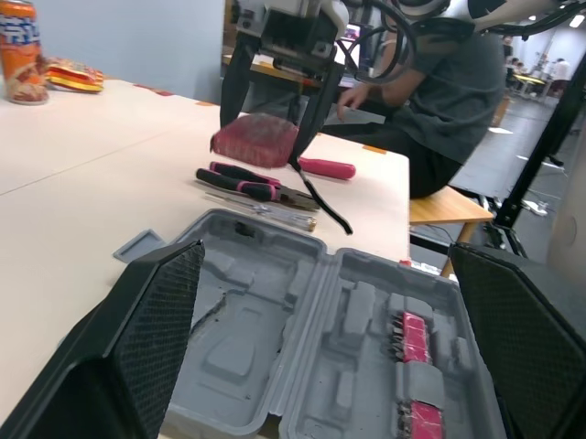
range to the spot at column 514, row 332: 0.072 m
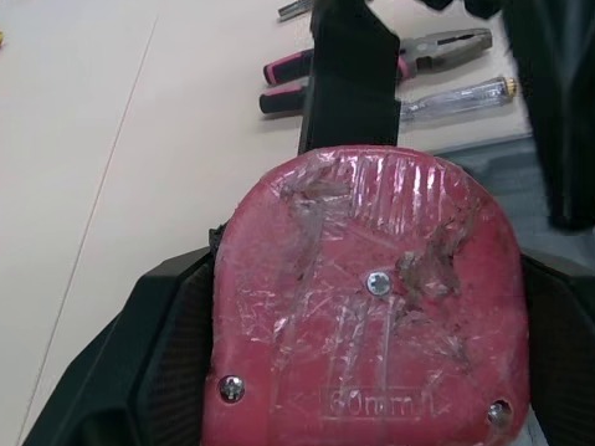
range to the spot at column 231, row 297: 0.085 m
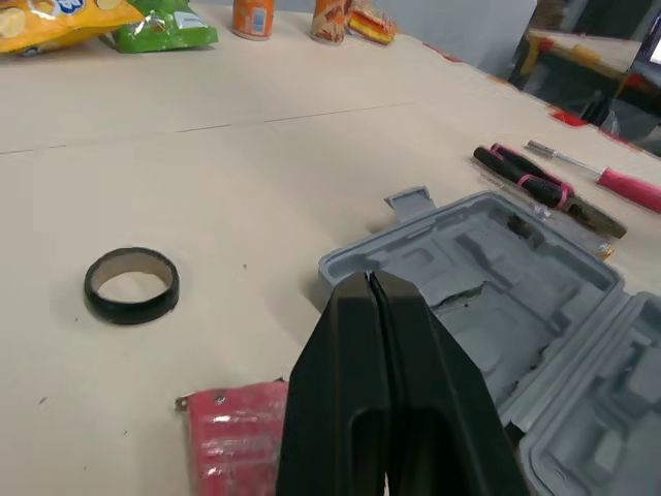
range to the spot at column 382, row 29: 0.668 m
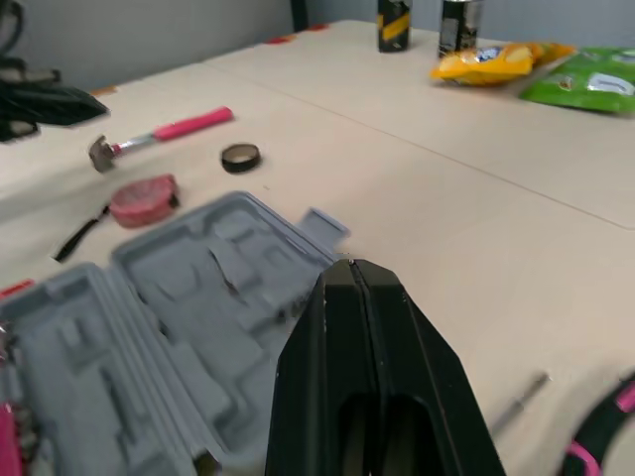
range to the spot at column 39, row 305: 0.262 m
